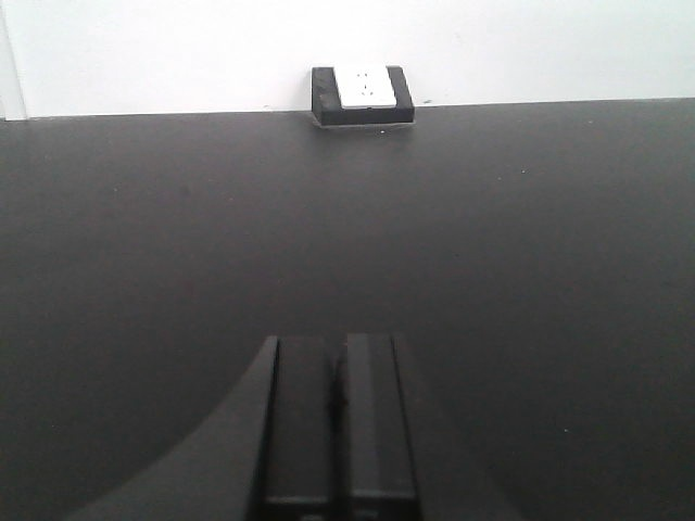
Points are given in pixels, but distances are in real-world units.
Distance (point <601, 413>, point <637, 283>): 163mm
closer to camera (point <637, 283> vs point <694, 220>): point <637, 283>
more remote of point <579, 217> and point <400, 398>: point <579, 217>
